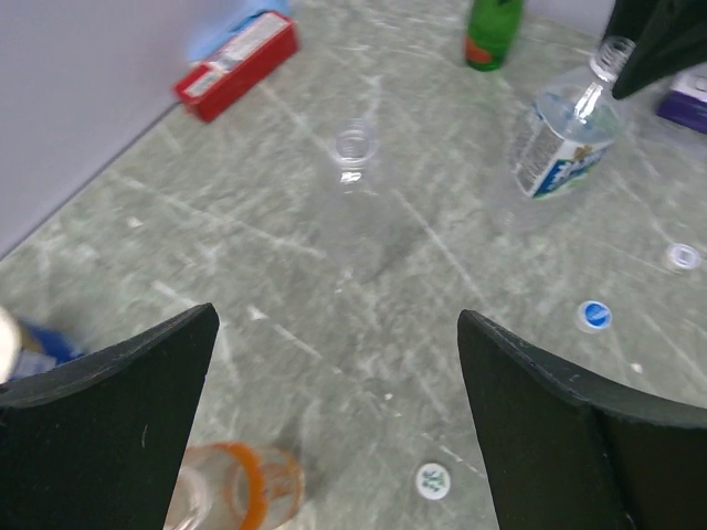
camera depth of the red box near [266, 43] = 57.6 centimetres
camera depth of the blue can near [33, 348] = 36.8 centimetres
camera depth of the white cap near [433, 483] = 37.7 centimetres
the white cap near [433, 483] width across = 3.0 centimetres
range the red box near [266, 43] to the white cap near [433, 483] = 56.0 centimetres
